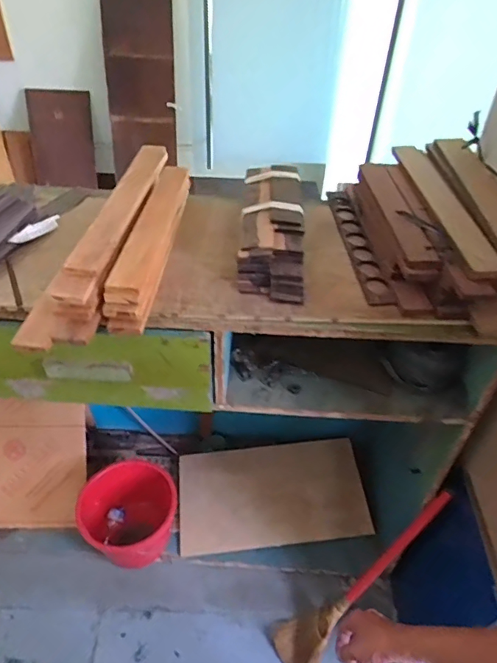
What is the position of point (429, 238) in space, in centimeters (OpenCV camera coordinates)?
(31.2, -16.1, 82.5)

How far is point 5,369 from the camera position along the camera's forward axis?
88.2 centimetres

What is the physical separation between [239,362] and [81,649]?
97.8cm

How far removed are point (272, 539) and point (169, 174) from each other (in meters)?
1.144

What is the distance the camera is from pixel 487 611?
1.341 metres

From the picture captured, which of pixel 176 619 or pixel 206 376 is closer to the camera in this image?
pixel 206 376

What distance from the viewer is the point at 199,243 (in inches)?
37.97

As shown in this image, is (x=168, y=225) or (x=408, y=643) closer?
(x=408, y=643)

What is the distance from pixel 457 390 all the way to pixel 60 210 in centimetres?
91.5

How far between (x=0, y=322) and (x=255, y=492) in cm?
103.7

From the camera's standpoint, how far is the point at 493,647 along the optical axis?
0.508m

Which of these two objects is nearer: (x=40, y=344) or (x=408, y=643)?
(x=408, y=643)

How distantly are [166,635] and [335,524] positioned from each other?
0.587m

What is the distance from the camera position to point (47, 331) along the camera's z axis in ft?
2.378

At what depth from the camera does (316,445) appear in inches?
64.45

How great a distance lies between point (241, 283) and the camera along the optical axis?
0.842 meters

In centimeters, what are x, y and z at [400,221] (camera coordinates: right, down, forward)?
(27.4, -19.9, 86.4)

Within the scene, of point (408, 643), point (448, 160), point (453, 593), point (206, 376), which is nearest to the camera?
point (408, 643)

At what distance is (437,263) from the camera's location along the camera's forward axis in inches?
31.00

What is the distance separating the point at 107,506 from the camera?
1.469 meters

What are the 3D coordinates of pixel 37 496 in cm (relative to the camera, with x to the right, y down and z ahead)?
(-66.3, 51.9, 149.7)

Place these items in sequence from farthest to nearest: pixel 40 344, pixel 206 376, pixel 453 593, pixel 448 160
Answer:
pixel 453 593 → pixel 448 160 → pixel 206 376 → pixel 40 344

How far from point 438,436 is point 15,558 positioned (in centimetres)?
129.3
